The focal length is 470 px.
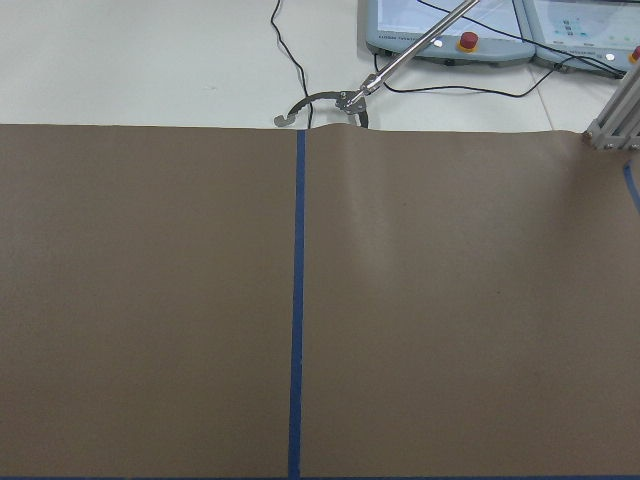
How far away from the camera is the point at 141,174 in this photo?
0.54 metres

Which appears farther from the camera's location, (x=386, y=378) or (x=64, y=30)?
(x=64, y=30)

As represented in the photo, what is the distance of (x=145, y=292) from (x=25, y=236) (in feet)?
0.50

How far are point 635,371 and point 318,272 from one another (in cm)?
31.5

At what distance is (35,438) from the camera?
0.39 m

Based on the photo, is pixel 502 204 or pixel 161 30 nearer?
pixel 502 204

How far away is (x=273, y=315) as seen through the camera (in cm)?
45.2

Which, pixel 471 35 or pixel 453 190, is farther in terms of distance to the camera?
pixel 471 35

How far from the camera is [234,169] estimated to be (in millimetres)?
548

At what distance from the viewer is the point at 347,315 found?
45.5 cm

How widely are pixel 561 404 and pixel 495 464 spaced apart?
0.09 m

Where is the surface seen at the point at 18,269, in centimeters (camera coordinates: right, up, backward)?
(-30.6, -2.7, -46.9)

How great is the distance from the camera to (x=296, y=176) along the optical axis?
0.55 metres

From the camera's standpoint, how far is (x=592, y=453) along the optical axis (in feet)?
1.30

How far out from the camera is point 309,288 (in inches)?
18.48

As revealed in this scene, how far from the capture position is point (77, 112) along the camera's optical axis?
2.395 feet

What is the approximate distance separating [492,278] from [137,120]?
1.878 ft

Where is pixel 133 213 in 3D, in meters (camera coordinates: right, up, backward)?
(-0.205, 0.032, -0.510)

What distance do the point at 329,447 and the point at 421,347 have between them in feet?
0.41

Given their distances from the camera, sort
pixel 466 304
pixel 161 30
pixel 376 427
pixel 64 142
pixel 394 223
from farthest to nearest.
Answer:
pixel 161 30 → pixel 64 142 → pixel 394 223 → pixel 466 304 → pixel 376 427

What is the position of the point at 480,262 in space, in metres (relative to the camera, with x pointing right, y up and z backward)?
(0.169, -0.021, -0.492)

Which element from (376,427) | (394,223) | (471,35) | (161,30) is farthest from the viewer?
(161,30)

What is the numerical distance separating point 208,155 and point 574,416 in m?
0.47
